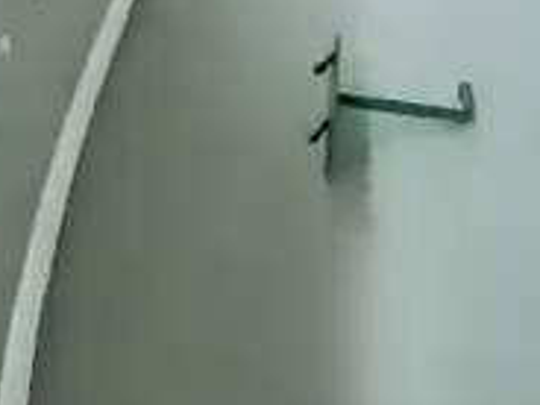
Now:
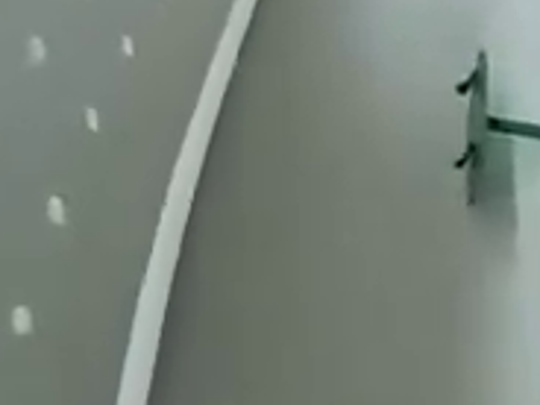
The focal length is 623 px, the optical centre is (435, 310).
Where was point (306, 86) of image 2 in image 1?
[178, 77]
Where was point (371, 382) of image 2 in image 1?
[236, 353]
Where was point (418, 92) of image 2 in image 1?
[286, 78]
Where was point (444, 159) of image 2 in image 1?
[301, 136]
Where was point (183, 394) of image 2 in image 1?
[63, 377]
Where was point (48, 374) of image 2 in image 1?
out of view
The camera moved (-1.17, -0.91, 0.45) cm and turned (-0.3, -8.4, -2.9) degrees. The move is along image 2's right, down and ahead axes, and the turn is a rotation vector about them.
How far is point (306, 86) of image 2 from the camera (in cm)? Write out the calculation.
Same point in image 1: (178, 77)
Lens distortion: too large to triangulate
Estimated depth ≈ 18.7 cm
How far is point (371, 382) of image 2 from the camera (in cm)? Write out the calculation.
Same point in image 1: (236, 353)
Lens distortion: too large to triangulate
Estimated depth ≈ 14.4 cm
